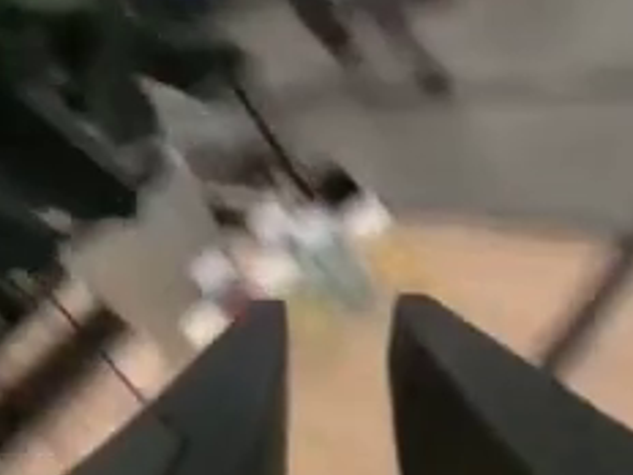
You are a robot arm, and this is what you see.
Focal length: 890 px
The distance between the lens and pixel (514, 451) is 6.9 cm.
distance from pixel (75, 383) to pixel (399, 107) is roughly 221.9 cm
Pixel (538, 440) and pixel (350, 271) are 51.6 cm apart.
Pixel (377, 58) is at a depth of 322.5 cm.
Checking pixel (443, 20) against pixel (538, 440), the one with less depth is pixel (538, 440).
